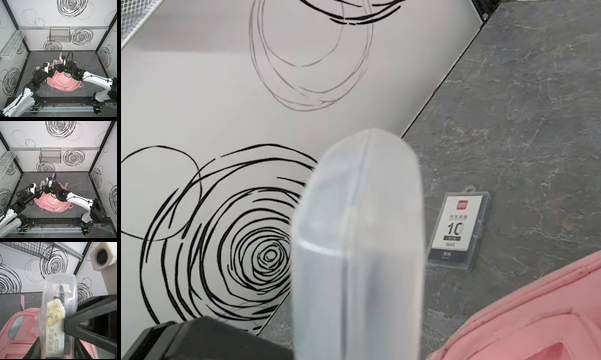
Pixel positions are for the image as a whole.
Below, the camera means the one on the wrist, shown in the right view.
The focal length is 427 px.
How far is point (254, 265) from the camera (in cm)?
64.5
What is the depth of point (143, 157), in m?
0.532
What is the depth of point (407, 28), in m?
0.690
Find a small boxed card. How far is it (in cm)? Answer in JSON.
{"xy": [461, 232], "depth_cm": 46.5}
